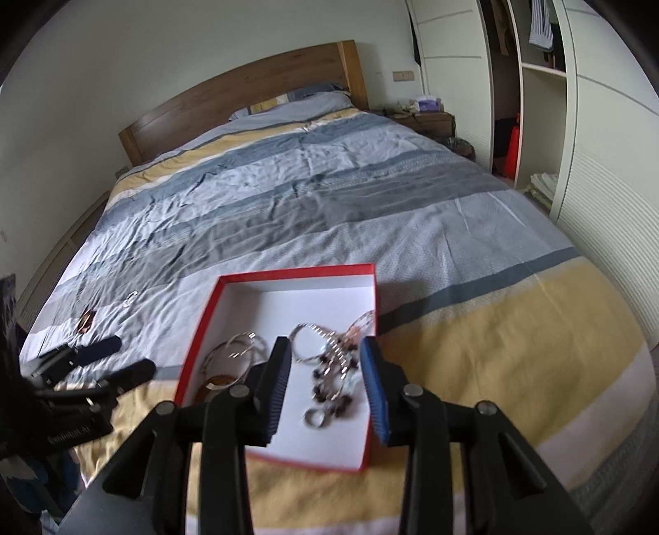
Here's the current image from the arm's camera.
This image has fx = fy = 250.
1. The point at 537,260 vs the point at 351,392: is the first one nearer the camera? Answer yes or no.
no
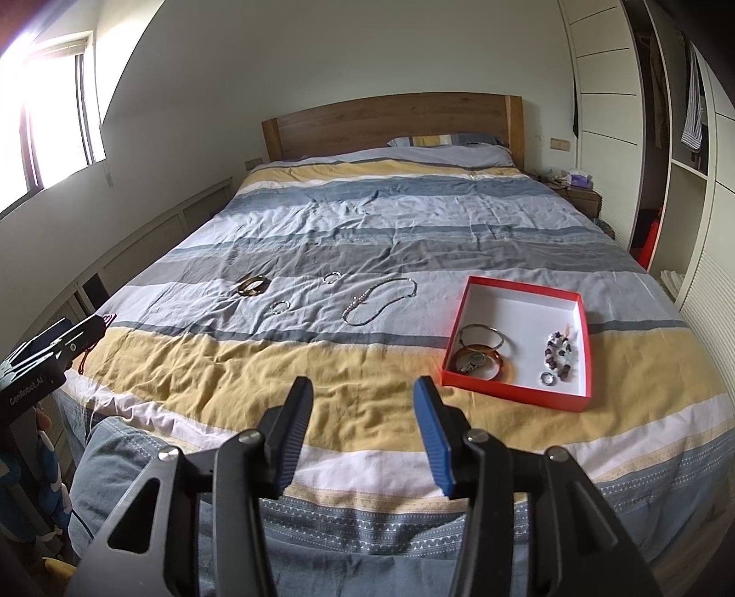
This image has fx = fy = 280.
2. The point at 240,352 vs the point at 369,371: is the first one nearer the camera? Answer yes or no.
no
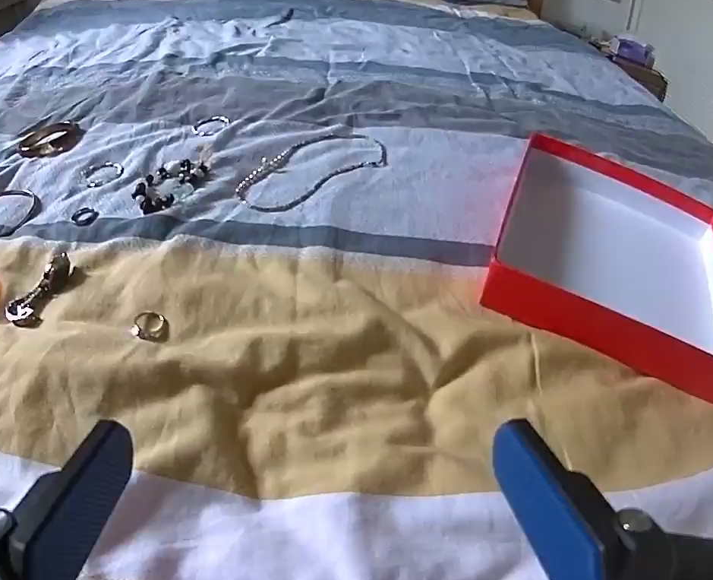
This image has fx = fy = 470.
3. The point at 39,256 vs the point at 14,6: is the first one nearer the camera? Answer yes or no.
yes
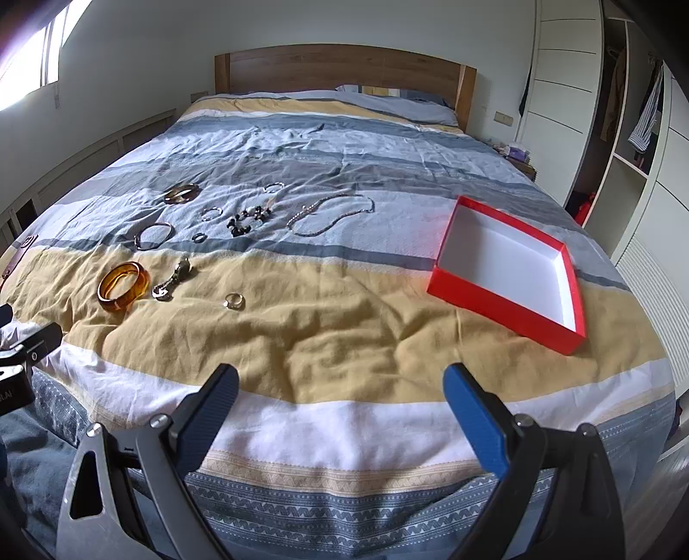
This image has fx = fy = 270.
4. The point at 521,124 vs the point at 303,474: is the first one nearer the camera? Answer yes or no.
no
